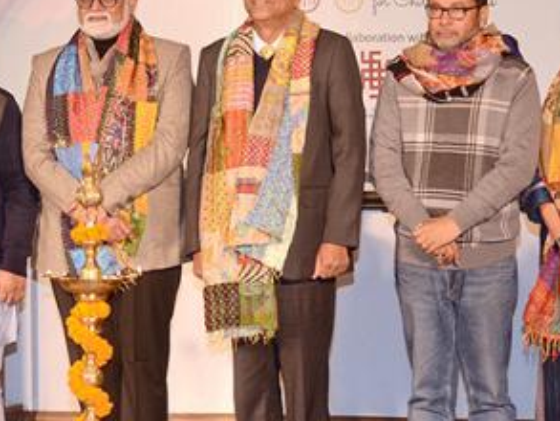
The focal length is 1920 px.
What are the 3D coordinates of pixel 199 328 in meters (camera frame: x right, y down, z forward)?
(-0.33, 0.49, 7.94)

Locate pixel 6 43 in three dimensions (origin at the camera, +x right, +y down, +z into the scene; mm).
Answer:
(-1143, -699, 8028)

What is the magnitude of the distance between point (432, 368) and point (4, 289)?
126 cm

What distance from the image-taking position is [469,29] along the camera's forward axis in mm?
5378

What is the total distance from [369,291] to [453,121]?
2505mm

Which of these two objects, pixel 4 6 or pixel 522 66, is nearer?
pixel 522 66

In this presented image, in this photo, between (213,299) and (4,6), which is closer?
(213,299)

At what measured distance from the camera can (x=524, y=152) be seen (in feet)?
17.6

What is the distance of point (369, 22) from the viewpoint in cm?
770

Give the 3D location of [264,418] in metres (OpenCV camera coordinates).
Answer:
(-0.04, 0.58, 5.33)

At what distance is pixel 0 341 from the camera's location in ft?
18.7

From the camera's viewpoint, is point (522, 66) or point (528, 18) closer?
point (522, 66)

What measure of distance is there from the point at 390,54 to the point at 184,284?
1280 mm

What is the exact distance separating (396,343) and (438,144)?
2.50 metres

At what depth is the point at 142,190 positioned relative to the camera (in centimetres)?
542

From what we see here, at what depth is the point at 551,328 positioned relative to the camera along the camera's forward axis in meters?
5.37

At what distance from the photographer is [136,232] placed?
17.9 ft

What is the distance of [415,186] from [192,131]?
25.8 inches

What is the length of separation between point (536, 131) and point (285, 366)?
961 mm

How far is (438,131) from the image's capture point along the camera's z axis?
17.7 feet

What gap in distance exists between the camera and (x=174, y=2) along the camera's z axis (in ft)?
25.9
